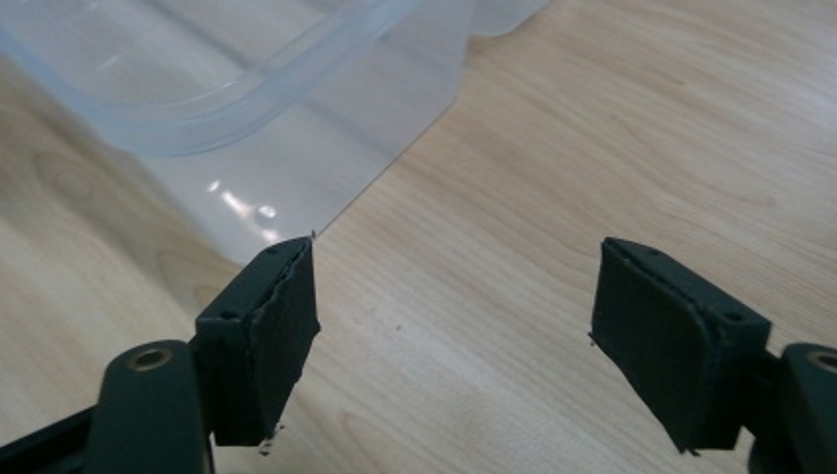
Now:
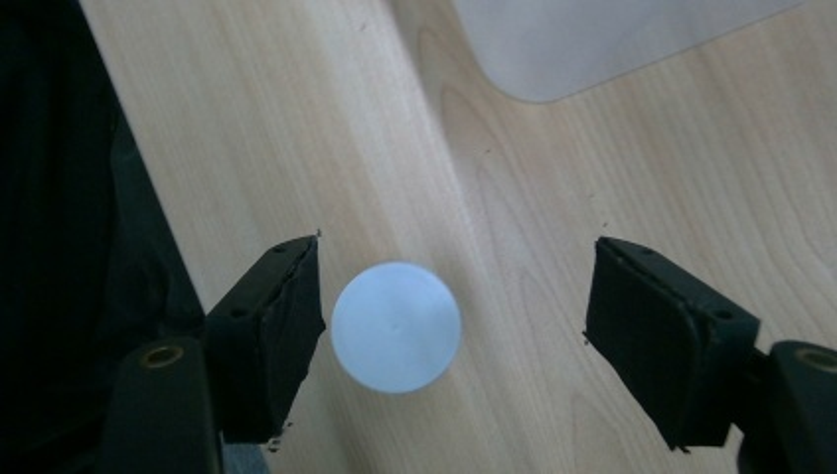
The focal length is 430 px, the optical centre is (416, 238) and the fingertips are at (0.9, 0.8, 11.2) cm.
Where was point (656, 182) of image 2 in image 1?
[423, 269]
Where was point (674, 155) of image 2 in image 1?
[425, 240]
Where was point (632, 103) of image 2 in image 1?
[369, 221]
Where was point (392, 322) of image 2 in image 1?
out of view
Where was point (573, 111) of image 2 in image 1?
[321, 251]
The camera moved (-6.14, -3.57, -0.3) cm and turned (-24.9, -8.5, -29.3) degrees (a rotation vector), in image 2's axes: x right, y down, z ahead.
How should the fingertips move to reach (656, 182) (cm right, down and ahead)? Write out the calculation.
Match in image 1: (423, 269)
Lens distortion: small
Corrected for the turn = (423, 269) rotated by (24.9, 8.5, 29.3) degrees = (521, 99)
Disparity in x = 521 - 656 = -135 px
Pixels from centre = 521 - 416 = 105 px
Depth = (focal length · move right - pixels from centre · move ahead) / disparity = (430 · (-6.14) - 105 · (-0.3)) / (-135) = (-2640.2 - (-31.5)) / (-135) = -2608.7 / (-135) = 19.3 cm
Right of the camera = (x - centre x) · depth / focal length = (656 - 416) · 19.3 / 430 = 10.8 cm
Down from the camera = (y - centre y) · depth / focal length = (182 - 238) · 19.3 / 430 = -2.5 cm
Offset = (right, down, depth) - fingertips = (10.8, -2.5, 19.3) - (0.9, 0.8, 11.2) = (9.9, -3.3, 8.1) cm
Is that point where the fingertips would close? no
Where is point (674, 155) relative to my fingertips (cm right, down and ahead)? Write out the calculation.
Match in image 1: (425, 240)
Lens distortion: small
Corrected for the turn = (425, 240) rotated by (24.9, 8.5, 29.3) degrees = (540, 71)
Disparity in x = 540 - 674 = -134 px
Pixels from centre = 540 - 416 = 124 px
Depth = (focal length · move right - pixels from centre · move ahead) / disparity = (430 · (-6.14) - 124 · (-0.3)) / (-134) = (-2640.2 - (-37.2)) / (-134) = -2603 / (-134) = 19.4 cm
Right of the camera = (x - centre x) · depth / focal length = (674 - 416) · 19.4 / 430 = 11.6 cm
Down from the camera = (y - centre y) · depth / focal length = (155 - 238) · 19.4 / 430 = -3.7 cm
Offset = (right, down, depth) - fingertips = (11.6, -3.7, 19.4) - (0.9, 0.8, 11.2) = (10.7, -4.5, 8.2) cm
Is that point where the fingertips would close? no
